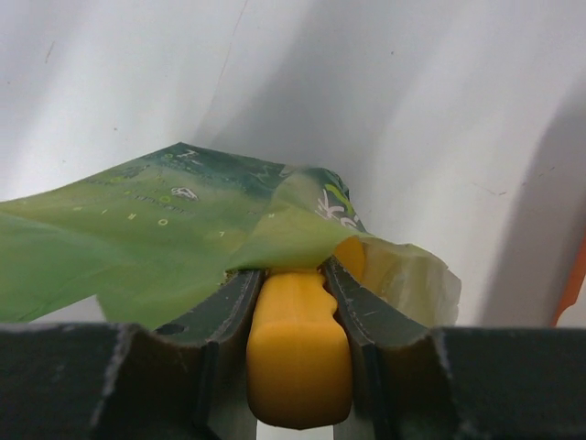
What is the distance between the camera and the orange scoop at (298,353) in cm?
7.6 centimeters
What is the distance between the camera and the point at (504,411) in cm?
3.0 centimeters
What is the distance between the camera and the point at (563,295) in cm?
30.5 centimeters
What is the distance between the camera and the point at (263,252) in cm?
12.5 centimeters
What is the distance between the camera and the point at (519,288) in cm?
31.7 centimeters
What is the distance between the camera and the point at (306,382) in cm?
7.5 centimeters
